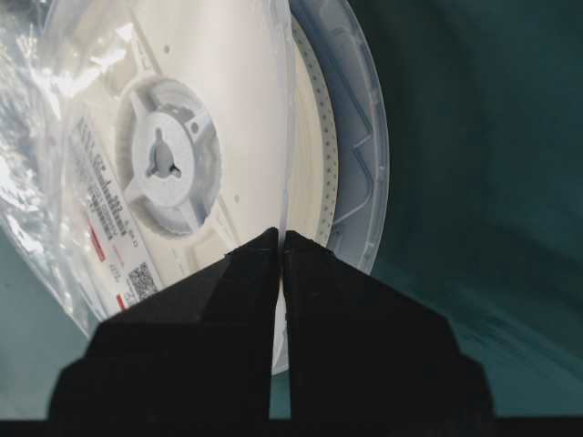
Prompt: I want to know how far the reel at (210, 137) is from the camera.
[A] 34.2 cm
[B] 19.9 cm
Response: [B] 19.9 cm

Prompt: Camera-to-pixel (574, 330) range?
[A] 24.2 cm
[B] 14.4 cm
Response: [B] 14.4 cm

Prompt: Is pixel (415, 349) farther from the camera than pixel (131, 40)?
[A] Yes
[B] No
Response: [B] No

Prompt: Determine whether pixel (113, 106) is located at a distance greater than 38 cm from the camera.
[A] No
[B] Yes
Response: [A] No

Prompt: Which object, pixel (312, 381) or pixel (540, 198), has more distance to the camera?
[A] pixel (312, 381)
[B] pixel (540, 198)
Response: [B] pixel (540, 198)

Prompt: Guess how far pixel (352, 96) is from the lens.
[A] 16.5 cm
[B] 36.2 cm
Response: [A] 16.5 cm

